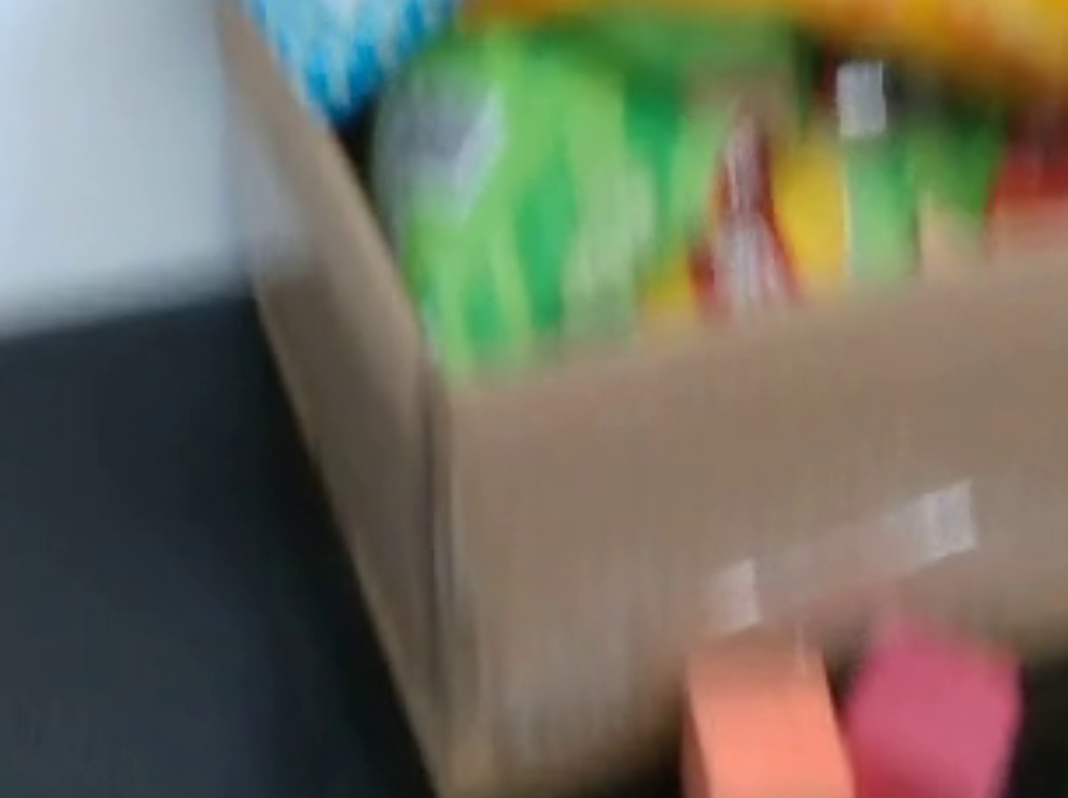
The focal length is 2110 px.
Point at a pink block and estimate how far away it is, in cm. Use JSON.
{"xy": [936, 705], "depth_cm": 53.6}
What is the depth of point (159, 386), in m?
0.68
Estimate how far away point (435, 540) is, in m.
0.49
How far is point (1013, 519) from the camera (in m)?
0.54
